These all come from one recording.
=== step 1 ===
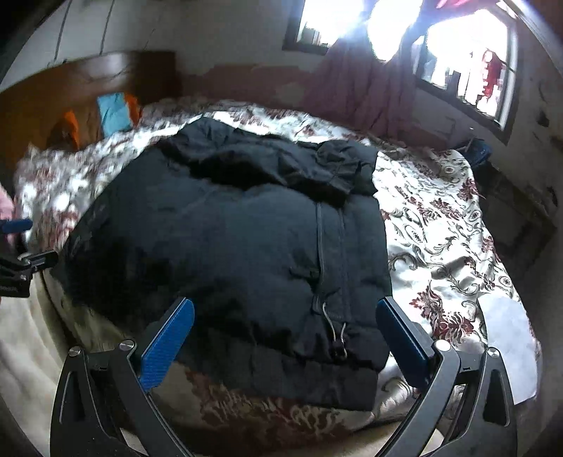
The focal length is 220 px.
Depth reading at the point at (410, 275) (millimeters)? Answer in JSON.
{"result_mm": 268}
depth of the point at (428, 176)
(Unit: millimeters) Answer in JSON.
{"result_mm": 904}
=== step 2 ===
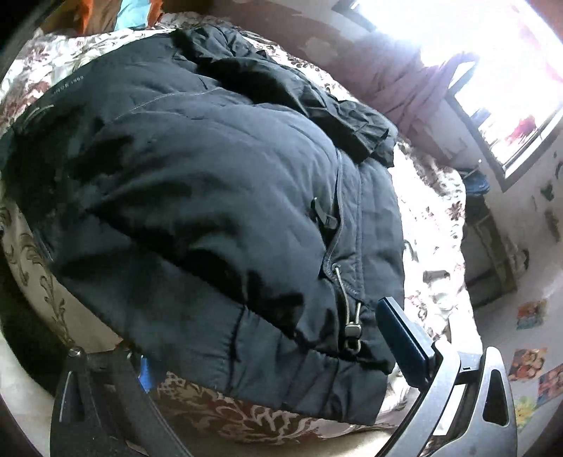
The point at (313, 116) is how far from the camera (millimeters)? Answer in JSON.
{"result_mm": 227}
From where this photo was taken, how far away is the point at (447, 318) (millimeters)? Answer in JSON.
{"result_mm": 301}
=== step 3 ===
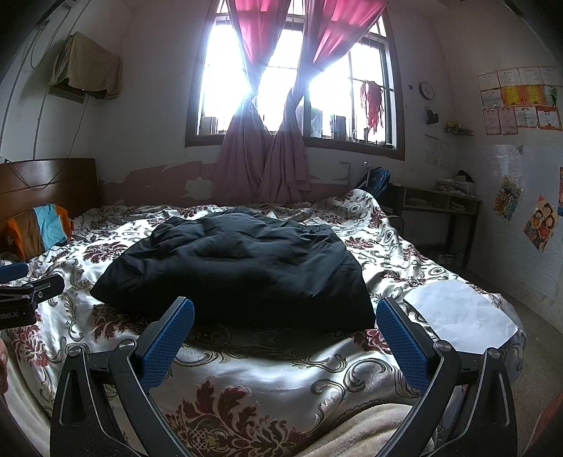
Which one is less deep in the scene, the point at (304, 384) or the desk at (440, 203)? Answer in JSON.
{"result": "point at (304, 384)"}
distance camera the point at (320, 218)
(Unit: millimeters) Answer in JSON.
{"result_mm": 1249}
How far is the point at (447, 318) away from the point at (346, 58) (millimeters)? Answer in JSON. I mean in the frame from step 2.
{"result_mm": 1352}
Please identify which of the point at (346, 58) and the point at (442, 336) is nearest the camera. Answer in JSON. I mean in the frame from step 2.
{"result": "point at (442, 336)"}
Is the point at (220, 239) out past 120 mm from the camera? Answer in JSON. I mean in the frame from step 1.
{"result": true}
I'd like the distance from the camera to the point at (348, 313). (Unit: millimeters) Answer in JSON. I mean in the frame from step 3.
{"result_mm": 310}
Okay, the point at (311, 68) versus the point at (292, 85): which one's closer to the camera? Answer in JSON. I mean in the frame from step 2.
{"result": "point at (292, 85)"}
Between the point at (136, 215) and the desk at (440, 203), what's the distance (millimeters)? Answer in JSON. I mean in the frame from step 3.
{"result_mm": 2067}
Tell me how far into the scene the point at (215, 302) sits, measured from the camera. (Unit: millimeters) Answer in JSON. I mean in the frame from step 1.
{"result_mm": 188}
